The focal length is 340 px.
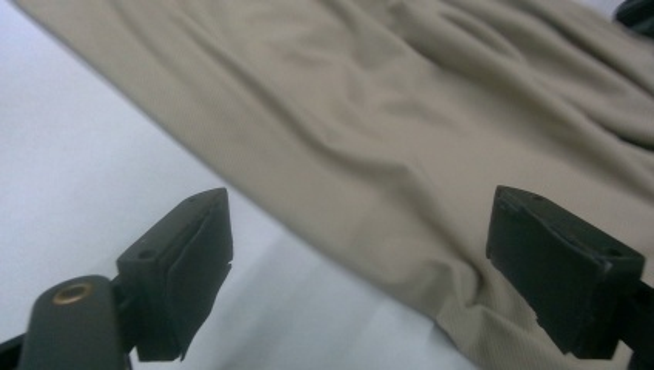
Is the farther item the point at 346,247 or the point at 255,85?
the point at 255,85

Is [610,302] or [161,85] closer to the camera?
[610,302]

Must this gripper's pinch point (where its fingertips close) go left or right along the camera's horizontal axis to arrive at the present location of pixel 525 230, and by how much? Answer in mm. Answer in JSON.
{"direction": "right", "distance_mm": 38}

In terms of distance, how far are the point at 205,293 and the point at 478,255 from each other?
111 millimetres

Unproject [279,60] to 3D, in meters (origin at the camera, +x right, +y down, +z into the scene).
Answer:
(-0.026, -0.069, 0.186)

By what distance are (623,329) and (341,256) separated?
0.089 m

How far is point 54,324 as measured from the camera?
0.052 m

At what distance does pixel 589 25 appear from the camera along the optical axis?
23.0cm

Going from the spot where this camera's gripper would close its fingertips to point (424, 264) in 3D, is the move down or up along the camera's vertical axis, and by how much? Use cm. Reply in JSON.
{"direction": "down", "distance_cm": 2.5}

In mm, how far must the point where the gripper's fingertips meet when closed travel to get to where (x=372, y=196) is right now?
39

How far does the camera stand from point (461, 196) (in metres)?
0.157

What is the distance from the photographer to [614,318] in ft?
0.207

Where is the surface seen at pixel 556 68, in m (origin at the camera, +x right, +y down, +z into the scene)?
(0.145, -0.074, 0.211)

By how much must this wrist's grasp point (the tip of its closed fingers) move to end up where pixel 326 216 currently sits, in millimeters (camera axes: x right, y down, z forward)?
(-10, 6, 30)

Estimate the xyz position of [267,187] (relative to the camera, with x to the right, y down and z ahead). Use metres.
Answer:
(-0.026, 0.001, 0.147)

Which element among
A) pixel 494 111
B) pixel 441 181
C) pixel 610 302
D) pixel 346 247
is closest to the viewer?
pixel 610 302

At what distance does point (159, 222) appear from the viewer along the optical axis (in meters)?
0.075

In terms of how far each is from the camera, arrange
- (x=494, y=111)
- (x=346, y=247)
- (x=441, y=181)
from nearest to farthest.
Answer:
(x=346, y=247), (x=441, y=181), (x=494, y=111)

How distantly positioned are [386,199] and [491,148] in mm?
69

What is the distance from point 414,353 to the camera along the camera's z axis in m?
0.121

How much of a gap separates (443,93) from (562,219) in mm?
130

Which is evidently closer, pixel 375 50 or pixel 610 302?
pixel 610 302

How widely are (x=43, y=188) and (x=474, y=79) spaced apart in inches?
8.65

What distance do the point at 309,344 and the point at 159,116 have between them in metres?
0.122

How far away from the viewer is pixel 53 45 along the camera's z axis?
6.80 inches

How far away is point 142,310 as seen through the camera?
2.46 inches

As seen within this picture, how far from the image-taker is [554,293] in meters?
0.072
